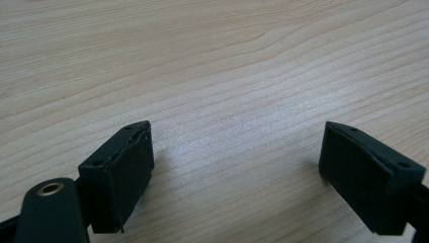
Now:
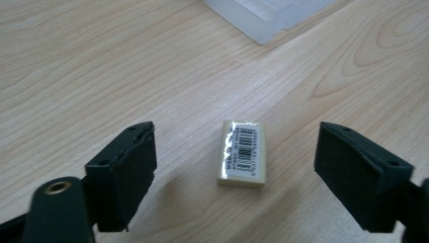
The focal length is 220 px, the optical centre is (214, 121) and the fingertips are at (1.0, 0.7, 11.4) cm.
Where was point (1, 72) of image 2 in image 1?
[238, 25]
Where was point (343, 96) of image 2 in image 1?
out of view
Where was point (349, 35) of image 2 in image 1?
out of view
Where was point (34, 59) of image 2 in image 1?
[267, 19]
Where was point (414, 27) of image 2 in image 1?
out of view
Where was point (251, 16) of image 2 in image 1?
out of view
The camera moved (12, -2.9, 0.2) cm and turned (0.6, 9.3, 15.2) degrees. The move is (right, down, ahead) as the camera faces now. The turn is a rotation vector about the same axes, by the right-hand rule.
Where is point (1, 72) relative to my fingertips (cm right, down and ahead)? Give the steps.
Same point in image 1: (238, 25)
Lens distortion: small
Without the rotation = (238, 25) rotated by (-0.6, -9.3, -15.2) degrees = (177, 29)
Disparity in x = 177 - 1 = 176 px
Pixels from centre = 177 - 214 = -37 px
Depth = (focal length × move right - pixels from centre × move ahead) / disparity = (220 × 12 - (-37) × 0.2) / 176 = (2640 - (-7.4)) / 176 = 2647.4 / 176 = 15.0 cm
Right of the camera = (x - centre x) × depth / focal length = (1 - 214) × 15.0 / 220 = -14.5 cm
Down from the camera = (y - centre y) × depth / focal length = (72 - 121) × 15.0 / 220 = -3.3 cm
From the fingertips = (right, down, depth) - fingertips = (-14.5, -3.3, 15.0) - (1.0, 0.7, 11.4) = (-15.5, -4.0, 3.6) cm
Would the fingertips close on that exact spot? no
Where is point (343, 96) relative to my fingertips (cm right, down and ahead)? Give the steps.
Same point in image 1: out of view, so can't triangulate
Depth by eye ≈ 14.1 cm
Right of the camera = (x - centre x) × depth / focal length = (343 - 214) × 14.1 / 220 = 8.3 cm
Down from the camera = (y - centre y) × depth / focal length = (96 - 121) × 14.1 / 220 = -1.6 cm
From the fingertips = (right, down, depth) - fingertips = (8.3, -1.6, 14.1) - (1.0, 0.7, 11.4) = (7.3, -2.3, 2.7) cm
Would the fingertips close on that exact spot? no
